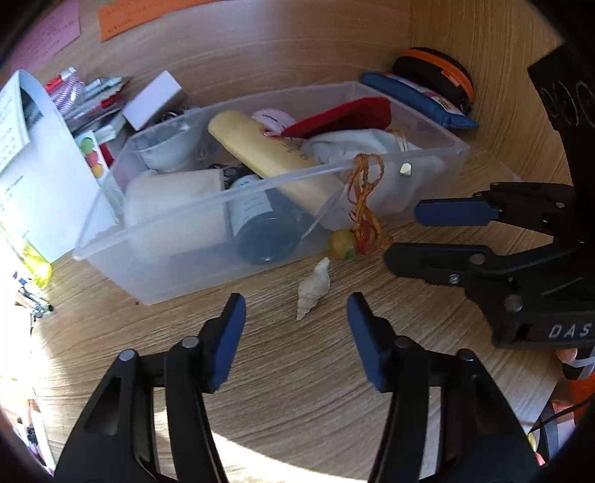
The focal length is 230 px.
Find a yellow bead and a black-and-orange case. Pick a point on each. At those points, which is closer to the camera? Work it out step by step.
Yellow bead: at (340, 248), depth ≈ 14.3 cm
Black-and-orange case: at (435, 70), depth ≈ 23.5 cm
Depths: 14.3 < 23.5
Answer: yellow bead
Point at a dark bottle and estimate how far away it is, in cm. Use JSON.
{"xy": [260, 223], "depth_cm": 11.7}
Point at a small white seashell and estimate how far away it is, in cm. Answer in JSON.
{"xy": [314, 287], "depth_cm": 13.5}
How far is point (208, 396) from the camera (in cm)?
10.5
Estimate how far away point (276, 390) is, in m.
0.109
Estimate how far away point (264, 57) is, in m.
0.254
